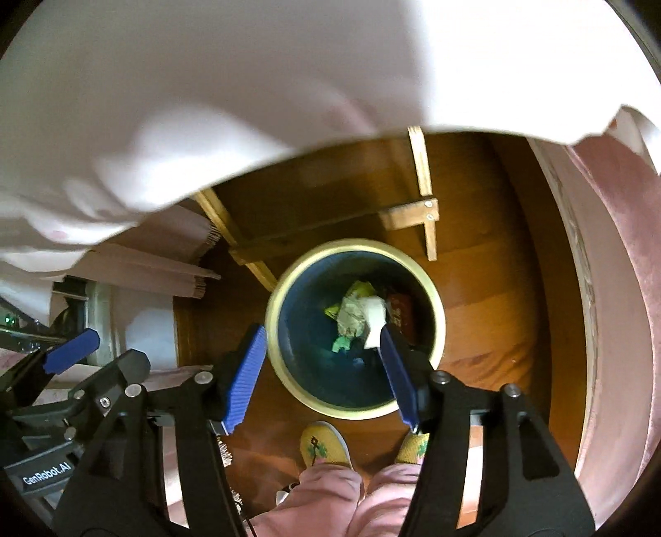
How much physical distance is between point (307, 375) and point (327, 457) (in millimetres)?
275

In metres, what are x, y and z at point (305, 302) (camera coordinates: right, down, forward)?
(-0.036, 0.071, 0.410)

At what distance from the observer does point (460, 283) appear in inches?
18.81

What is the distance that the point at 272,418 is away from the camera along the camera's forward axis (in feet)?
1.842

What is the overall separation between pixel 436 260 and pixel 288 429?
544 mm

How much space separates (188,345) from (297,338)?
0.455 metres

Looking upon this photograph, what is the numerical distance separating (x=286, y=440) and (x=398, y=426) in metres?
0.292

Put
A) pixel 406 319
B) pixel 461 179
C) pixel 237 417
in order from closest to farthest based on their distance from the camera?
1. pixel 237 417
2. pixel 406 319
3. pixel 461 179

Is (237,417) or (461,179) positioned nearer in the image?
(237,417)

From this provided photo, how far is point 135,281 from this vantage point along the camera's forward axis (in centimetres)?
45.2

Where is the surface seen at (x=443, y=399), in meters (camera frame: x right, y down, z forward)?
(0.036, 0.044, 0.065)

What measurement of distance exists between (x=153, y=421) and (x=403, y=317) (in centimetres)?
37.6

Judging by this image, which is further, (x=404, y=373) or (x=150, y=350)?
(x=150, y=350)

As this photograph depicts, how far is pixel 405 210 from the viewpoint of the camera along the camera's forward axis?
39.7 centimetres

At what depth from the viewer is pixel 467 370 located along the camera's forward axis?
0.436 metres

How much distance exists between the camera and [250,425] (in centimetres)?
57.4

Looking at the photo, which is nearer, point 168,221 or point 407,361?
point 407,361

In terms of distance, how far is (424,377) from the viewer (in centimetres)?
7.8

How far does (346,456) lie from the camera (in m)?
0.458

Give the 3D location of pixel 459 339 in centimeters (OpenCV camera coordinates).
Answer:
(27.1, 16.7, 45.6)

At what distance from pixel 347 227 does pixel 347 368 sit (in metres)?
0.244

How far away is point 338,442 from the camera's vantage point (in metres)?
0.476

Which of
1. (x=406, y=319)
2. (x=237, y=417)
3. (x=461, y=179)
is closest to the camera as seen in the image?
(x=237, y=417)
